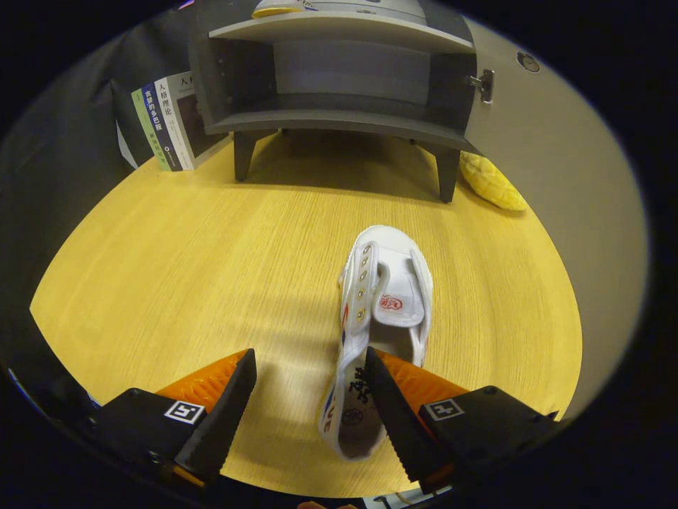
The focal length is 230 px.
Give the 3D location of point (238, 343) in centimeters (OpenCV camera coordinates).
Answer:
(-8.9, 9.2, 18.0)

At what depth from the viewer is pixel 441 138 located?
0.222 m

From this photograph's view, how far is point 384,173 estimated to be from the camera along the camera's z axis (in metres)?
0.378

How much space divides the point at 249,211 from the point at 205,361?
0.746 ft

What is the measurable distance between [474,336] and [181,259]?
1.132 feet

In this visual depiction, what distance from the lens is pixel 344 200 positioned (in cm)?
32.1

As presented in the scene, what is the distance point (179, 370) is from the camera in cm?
15.1

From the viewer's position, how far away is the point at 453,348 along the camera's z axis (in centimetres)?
18.2

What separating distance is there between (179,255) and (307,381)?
0.749ft

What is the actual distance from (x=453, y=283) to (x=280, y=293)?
7.34 inches

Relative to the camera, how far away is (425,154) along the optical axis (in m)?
0.458

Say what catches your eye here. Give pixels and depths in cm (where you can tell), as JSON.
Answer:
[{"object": "book", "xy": [193, 116], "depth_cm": 29.7}, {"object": "white shoe", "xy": [381, 311]}, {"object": "square black-and-white marker tag", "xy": [184, 411], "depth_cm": 5.3}, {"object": "darker spines", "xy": [155, 128], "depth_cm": 27.1}, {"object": "shoe cabinet", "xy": [342, 85]}, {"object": "tabletop", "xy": [195, 283], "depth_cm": 21.9}]

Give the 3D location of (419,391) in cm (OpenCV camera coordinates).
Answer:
(4.2, 7.5, 9.0)

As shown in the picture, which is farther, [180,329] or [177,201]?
[177,201]

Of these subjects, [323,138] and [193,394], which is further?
[323,138]

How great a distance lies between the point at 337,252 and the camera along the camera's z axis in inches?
10.15

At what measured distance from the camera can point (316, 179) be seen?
1.156 feet

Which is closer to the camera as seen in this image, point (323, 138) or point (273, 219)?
point (273, 219)
